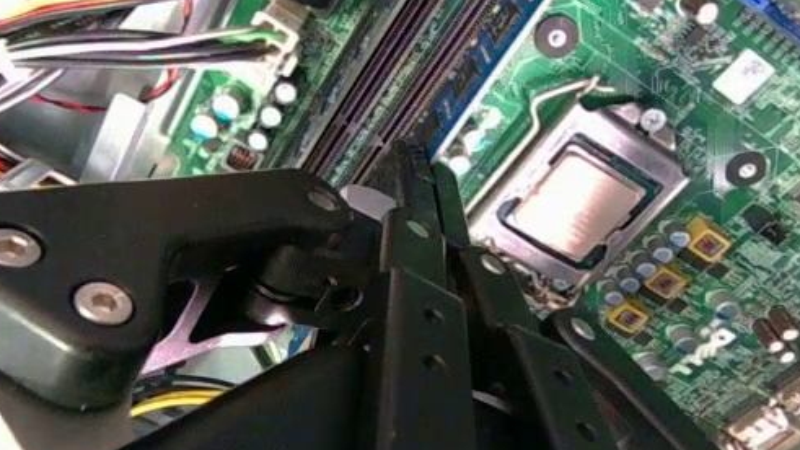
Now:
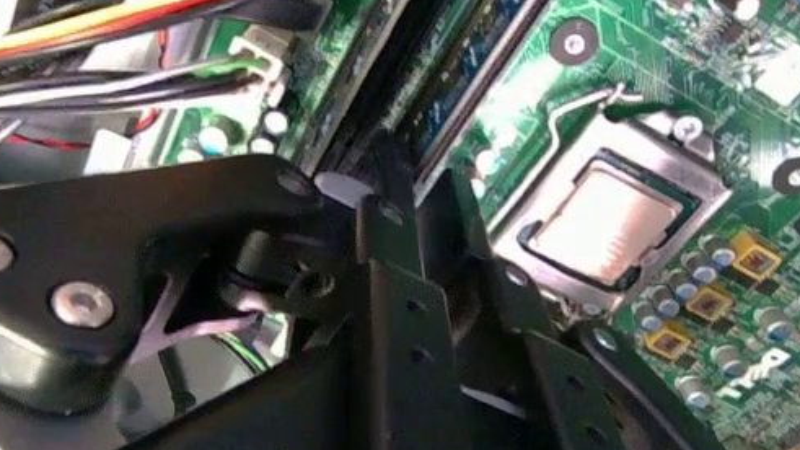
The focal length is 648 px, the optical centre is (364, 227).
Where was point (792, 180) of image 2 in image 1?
[742, 172]
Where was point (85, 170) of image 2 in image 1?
[100, 134]
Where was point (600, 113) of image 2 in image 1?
[577, 102]
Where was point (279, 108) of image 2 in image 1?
[290, 79]
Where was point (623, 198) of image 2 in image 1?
[593, 180]
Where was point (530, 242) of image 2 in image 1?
[508, 218]
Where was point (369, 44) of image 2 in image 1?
[375, 26]
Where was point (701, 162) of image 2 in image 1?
[663, 151]
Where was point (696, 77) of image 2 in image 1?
[662, 74]
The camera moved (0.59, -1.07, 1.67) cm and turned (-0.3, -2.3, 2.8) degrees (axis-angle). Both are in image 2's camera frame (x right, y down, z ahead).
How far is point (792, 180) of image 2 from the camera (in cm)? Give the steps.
In image 1: (742, 172)
Lens distortion: small
Corrected for the turn = (742, 172) rotated by (0.3, 2.3, -2.8) degrees = (775, 148)
Disparity in y = 148 − 180 = -32 px
Pixels from centre = 148 − 227 = -79 px
Depth = (focal length × move down − pixels from centre × move ahead) / disparity = (648 × (-1.07) − (-79) × 1.67) / (-32) = (-693.36 − (-131.93)) / (-32) = -561.43 / (-32) = 17.5 cm
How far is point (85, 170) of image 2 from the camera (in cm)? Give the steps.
In image 1: (100, 134)
Lens distortion: small
Corrected for the turn = (100, 134) rotated by (0.3, 2.3, -2.8) degrees = (125, 144)
Disparity in x = 125 − 85 = 40 px
Pixels from centre = 125 − 364 = -239 px
Depth = (focal length × move right − pixels from centre × move ahead) / disparity = (648 × 0.59 − (-239) × 1.67) / 40 = (382.32 − (-399.13)) / 40 = 781.45 / 40 = 19.5 cm
